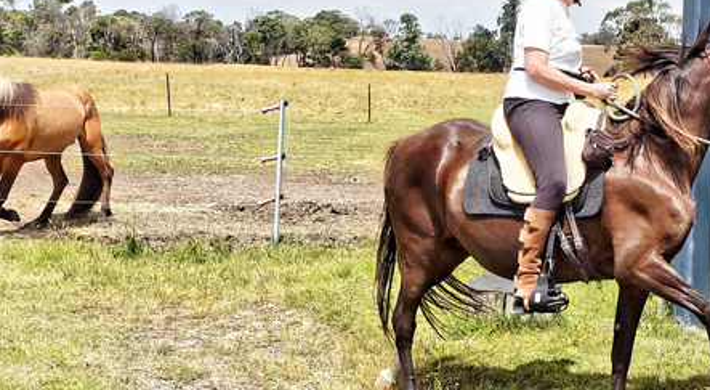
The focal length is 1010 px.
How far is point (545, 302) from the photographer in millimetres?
5285

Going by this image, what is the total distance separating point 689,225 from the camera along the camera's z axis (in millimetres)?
5190

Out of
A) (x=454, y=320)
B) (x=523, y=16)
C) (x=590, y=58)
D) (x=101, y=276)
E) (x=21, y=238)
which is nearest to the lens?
(x=523, y=16)

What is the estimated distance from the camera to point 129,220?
39.5 feet

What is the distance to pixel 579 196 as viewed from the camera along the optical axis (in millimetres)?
5249

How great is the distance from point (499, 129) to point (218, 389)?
244 centimetres

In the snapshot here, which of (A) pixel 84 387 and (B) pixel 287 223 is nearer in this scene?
(A) pixel 84 387

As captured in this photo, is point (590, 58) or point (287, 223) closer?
point (287, 223)

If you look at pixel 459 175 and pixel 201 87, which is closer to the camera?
pixel 459 175

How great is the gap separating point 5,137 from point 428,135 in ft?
22.9

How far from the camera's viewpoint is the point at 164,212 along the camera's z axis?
1247 cm

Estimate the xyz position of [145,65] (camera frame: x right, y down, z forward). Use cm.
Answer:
(-1334, -830, 6560)

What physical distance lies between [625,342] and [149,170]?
40.0ft

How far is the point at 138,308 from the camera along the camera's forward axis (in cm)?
836

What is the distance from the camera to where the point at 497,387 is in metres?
6.28

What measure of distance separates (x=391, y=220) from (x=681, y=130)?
1894mm

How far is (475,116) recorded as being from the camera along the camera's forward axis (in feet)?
110

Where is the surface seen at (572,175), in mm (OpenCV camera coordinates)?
(1133, -99, 5205)

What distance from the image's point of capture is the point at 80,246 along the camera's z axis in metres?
10.2

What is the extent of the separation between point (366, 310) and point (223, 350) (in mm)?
1330

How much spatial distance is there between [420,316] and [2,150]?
572 cm

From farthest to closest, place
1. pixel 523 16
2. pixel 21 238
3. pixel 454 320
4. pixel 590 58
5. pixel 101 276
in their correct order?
1. pixel 590 58
2. pixel 21 238
3. pixel 101 276
4. pixel 454 320
5. pixel 523 16

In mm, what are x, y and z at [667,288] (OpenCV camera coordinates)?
(1579, 472, 5041)
